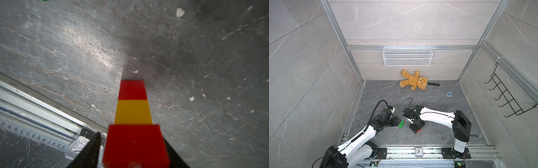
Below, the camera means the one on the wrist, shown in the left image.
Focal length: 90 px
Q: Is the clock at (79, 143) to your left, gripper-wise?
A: Yes
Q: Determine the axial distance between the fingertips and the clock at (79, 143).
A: Around 51 millimetres to go.
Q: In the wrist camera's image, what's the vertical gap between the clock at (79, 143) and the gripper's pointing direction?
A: Move 89 millimetres down.
